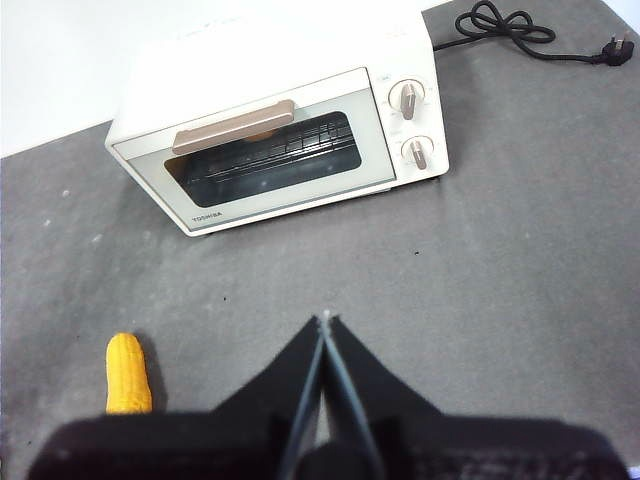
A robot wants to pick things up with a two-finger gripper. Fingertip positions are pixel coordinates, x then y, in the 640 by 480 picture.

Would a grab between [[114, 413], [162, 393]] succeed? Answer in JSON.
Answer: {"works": true}

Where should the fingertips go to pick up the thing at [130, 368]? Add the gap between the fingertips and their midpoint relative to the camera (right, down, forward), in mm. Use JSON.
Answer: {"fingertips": [[101, 400], [169, 375]], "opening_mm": 87, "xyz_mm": [-220, 171, 518]}

